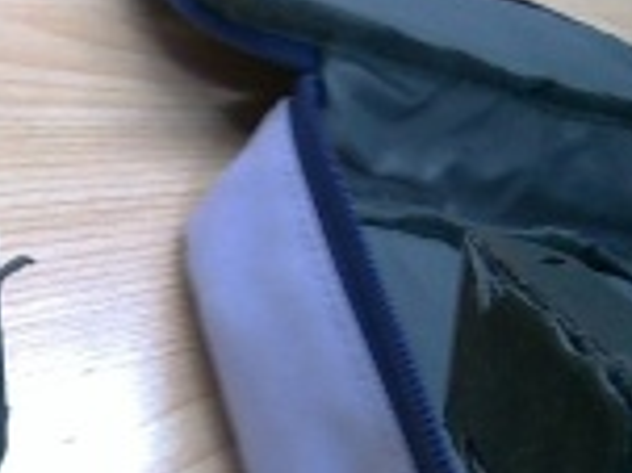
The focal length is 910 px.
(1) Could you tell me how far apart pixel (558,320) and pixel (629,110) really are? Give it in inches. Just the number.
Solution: 7.6
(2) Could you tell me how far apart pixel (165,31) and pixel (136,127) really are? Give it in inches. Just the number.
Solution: 1.7
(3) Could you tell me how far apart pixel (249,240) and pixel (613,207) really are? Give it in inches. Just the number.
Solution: 5.5
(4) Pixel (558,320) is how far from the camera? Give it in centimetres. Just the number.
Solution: 9.2
